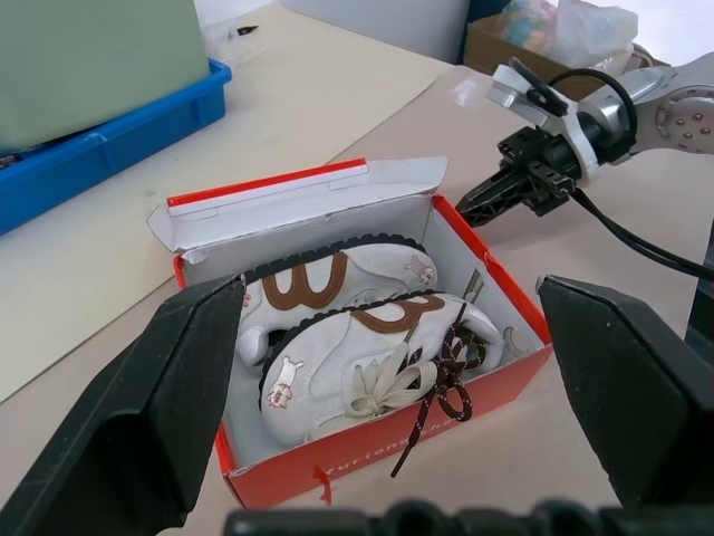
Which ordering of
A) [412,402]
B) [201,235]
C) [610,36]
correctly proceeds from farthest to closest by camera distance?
[610,36] → [201,235] → [412,402]

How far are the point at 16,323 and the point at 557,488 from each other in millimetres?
407

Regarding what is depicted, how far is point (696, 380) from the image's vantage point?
0.197 feet

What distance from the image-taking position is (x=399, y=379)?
0.239 metres

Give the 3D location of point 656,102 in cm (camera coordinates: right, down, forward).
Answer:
(21.5, -11.8, 30.6)

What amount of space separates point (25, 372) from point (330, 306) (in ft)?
0.738

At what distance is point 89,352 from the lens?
1.054 ft

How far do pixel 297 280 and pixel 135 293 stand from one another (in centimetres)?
15.4

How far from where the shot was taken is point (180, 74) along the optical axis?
0.473 m

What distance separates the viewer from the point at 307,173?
351 millimetres

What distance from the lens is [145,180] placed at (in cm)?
45.2

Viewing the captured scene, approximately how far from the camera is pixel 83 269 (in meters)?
0.372

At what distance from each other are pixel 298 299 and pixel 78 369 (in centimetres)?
17.2

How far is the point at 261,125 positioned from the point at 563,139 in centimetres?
34.7

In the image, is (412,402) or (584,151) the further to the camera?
(584,151)

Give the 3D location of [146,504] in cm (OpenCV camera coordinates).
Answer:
(-3.1, 3.6, 6.5)

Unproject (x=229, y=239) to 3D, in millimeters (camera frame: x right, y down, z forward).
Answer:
(-84, -19, 292)

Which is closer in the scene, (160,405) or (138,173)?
(160,405)

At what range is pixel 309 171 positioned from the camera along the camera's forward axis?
1.157 ft

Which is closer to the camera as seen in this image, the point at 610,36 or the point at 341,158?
the point at 341,158

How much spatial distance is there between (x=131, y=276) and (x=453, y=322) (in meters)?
0.272

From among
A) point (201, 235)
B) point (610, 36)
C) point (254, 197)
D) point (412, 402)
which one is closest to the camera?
point (412, 402)

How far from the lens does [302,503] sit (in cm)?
26.1
